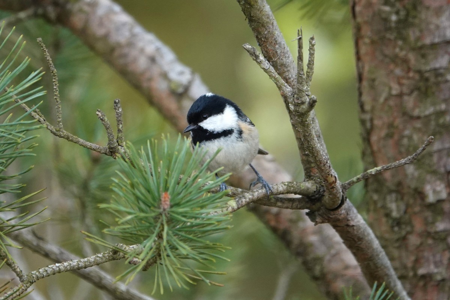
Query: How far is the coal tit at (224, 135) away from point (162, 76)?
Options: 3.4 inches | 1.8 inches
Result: 3.4 inches
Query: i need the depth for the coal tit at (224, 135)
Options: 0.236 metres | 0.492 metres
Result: 0.492 metres
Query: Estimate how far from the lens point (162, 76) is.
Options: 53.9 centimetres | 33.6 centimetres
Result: 53.9 centimetres
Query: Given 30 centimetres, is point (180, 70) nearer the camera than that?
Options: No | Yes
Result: No
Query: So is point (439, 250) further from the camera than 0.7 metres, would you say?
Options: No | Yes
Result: No
